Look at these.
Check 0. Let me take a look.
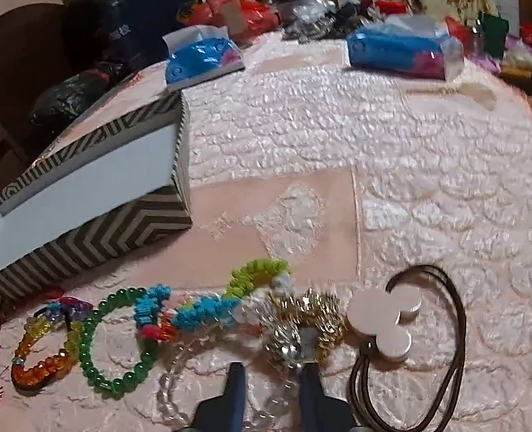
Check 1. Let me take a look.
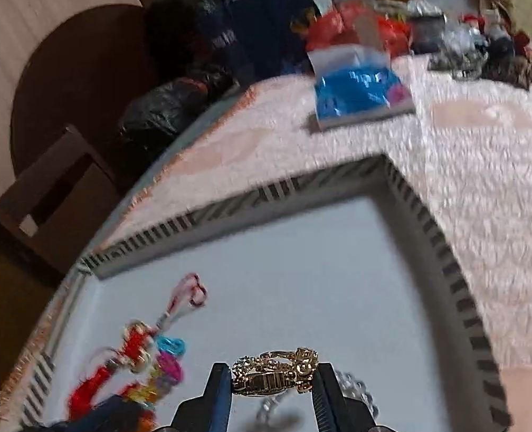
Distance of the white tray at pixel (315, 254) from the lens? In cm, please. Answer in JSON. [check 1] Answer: {"result_cm": 24}
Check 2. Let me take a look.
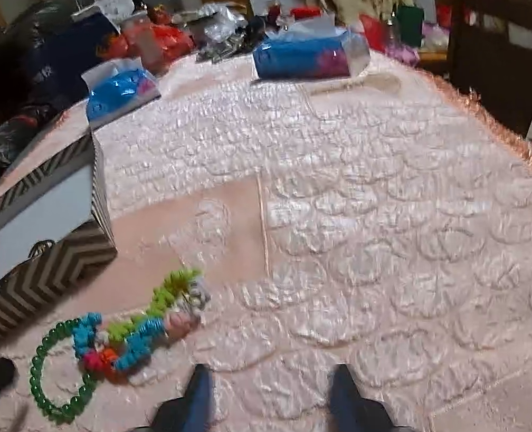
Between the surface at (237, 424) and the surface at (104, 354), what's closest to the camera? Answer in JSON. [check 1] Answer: {"result": "surface at (237, 424)"}
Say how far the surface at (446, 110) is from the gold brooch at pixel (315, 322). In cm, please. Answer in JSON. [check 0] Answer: {"result_cm": 26}
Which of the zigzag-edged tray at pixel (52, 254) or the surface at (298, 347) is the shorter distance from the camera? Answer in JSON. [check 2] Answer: {"result": "surface at (298, 347)"}
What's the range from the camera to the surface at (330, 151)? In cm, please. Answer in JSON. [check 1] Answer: {"result_cm": 38}
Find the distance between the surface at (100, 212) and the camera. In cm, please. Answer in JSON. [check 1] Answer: {"result_cm": 83}
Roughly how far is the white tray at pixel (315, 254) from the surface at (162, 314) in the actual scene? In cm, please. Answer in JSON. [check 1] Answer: {"result_cm": 14}
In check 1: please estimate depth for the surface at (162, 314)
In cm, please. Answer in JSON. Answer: {"result_cm": 26}
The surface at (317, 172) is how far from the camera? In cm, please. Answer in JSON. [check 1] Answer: {"result_cm": 27}
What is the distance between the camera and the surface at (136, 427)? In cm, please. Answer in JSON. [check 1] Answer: {"result_cm": 16}
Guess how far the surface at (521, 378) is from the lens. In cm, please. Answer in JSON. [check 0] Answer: {"result_cm": 9}
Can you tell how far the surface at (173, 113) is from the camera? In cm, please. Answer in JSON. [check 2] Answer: {"result_cm": 42}
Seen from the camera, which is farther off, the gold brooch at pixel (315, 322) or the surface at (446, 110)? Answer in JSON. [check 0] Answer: {"result": "surface at (446, 110)"}
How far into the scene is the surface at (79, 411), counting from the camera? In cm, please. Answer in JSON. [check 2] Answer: {"result_cm": 13}
